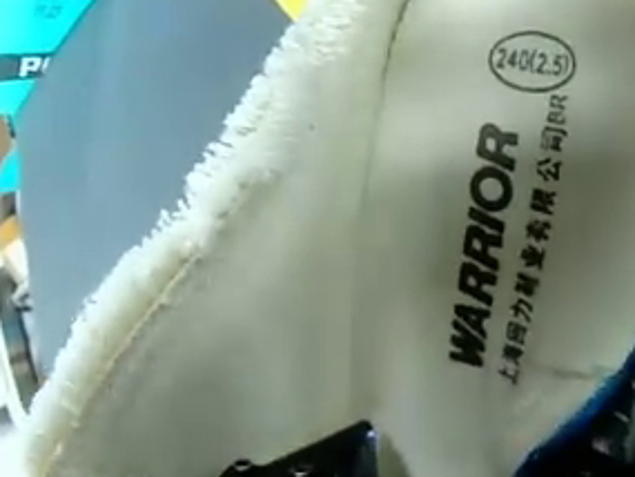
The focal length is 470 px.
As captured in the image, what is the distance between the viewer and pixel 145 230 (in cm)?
22.5

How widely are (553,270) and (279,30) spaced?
0.12 m

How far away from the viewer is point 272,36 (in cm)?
15.3

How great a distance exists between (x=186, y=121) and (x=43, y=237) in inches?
10.45

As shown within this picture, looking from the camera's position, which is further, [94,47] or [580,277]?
[94,47]

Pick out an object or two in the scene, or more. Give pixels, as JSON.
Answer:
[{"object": "fleecy white insole", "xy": [475, 252]}]

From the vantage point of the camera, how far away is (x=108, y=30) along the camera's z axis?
24.9 centimetres

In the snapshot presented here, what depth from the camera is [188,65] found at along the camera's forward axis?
0.620ft

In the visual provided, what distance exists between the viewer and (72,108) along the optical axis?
0.962 feet

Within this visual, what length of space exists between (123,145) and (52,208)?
15.6 centimetres

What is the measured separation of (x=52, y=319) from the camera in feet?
1.27

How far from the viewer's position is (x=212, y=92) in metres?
0.18

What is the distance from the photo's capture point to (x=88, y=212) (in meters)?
0.28

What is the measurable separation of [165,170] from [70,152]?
146 millimetres

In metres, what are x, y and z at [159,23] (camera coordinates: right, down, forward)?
(-0.083, -0.103, 0.205)

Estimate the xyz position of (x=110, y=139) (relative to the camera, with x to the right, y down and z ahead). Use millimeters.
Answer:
(-121, -56, 247)
